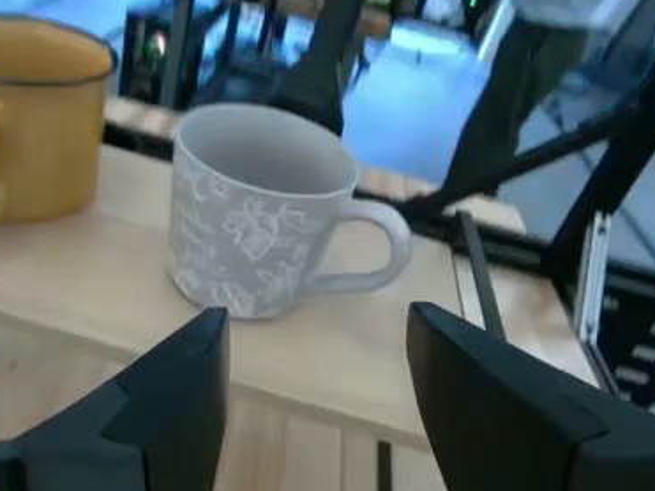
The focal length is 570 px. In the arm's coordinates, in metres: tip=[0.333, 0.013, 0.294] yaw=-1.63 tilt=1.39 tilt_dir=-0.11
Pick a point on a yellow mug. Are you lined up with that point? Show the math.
Yellow mug: at (9, 113)
Spot straight below the gripper: below the image
Offset right in the image ≈ -0.133 m
Offset up in the image ≈ 0.203 m
Image right, in the arm's axes = (cos(yaw), sin(yaw)) = (cos(-1.63), sin(-1.63)) = (-0.059, -0.998)
Image up, in the arm's axes = (-sin(yaw), cos(yaw)) = (0.998, -0.059)
Move = offset right × image right + offset up × image up = -0.133 × (-0.059, -0.998) + 0.203 × (0.998, -0.059) = (0.210, 0.121) m
Target = tip + move = (0.333, 0.013) + (0.210, 0.121) = (0.543, 0.134) m
Distance to move = √(0.210² + 0.121²) = 0.242 m
Lined up (within 0.02 m)? 0.242 ≥ 0.02, so no
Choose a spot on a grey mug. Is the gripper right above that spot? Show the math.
Grey mug: at (269, 207)
Spot straight below the gripper: below the image
Offset right in the image ≈ 0.006 m
Offset up in the image ≈ 0.156 m
Image right, in the arm's axes = (cos(yaw), sin(yaw)) = (cos(-1.63), sin(-1.63)) = (-0.059, -0.998)
Image up, in the arm's axes = (-sin(yaw), cos(yaw)) = (0.998, -0.059)
Move = offset right × image right + offset up × image up = 0.006 × (-0.059, -0.998) + 0.156 × (0.998, -0.059) = (0.155, -0.015) m
Target = tip + move = (0.333, 0.013) + (0.155, -0.015) = (0.488, -0.002) m
Distance to move = √(0.155² + (-0.015)²) = 0.156 m
Lined up (within 0.02 m)? 0.156 ≥ 0.02, so no
